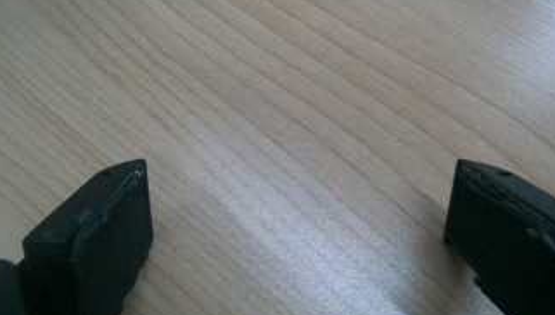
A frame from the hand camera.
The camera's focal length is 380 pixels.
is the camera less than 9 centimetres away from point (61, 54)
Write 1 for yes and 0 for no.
0
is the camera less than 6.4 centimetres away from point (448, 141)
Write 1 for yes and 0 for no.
0
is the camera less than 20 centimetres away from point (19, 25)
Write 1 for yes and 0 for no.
1
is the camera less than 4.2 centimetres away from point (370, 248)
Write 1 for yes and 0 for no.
0
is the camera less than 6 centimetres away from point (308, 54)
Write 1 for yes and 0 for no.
0
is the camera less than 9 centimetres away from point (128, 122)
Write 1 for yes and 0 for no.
0
